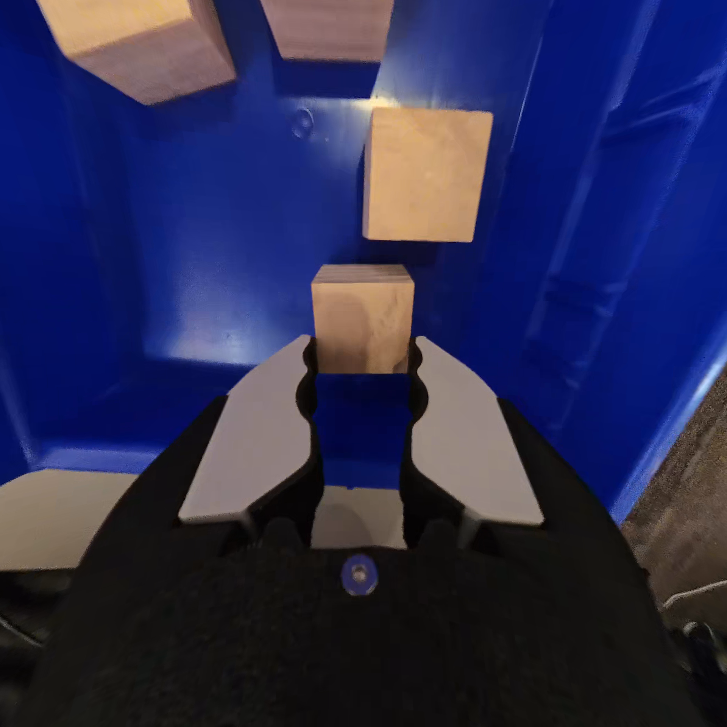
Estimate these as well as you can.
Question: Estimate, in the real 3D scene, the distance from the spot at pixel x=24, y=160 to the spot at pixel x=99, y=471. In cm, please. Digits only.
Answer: 12.2

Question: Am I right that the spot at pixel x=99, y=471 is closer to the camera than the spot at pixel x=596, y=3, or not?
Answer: no

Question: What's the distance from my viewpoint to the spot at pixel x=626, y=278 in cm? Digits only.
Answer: 8.5

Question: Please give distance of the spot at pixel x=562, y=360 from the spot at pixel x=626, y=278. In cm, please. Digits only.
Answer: 3.0

